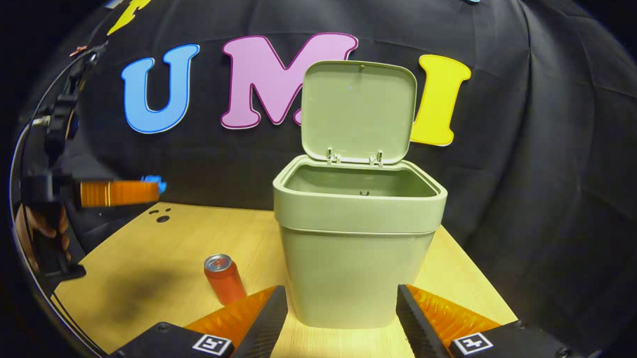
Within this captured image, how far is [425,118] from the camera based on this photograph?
542 millimetres

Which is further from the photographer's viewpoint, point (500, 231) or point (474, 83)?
point (500, 231)

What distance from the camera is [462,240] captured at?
2.429 feet

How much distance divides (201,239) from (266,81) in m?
0.534

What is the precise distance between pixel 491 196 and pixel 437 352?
2.654 ft

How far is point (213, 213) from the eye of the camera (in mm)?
758

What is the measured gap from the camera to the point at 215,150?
2.072 feet

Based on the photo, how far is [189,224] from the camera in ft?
2.202

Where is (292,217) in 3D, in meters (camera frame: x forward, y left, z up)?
(0.230, 0.027, -0.045)

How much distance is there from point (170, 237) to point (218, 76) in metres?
0.558

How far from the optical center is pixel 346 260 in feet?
0.796

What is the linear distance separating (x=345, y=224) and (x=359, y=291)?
0.418 feet

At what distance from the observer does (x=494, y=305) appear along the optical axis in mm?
295

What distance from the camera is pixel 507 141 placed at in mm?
532

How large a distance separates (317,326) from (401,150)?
38.4cm

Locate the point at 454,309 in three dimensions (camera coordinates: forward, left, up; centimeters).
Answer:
(8.4, -7.1, -7.9)

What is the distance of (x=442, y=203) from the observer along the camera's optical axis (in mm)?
212

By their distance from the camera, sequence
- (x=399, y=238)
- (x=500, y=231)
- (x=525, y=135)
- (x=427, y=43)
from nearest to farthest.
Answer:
1. (x=399, y=238)
2. (x=427, y=43)
3. (x=525, y=135)
4. (x=500, y=231)

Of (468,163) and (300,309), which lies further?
(468,163)

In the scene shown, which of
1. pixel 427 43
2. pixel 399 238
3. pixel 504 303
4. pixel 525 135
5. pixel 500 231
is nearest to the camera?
pixel 399 238

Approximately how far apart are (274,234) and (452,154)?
23.63 inches

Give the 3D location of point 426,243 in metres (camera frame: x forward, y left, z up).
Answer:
(0.228, -0.124, -0.083)

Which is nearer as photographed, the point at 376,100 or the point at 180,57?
the point at 376,100
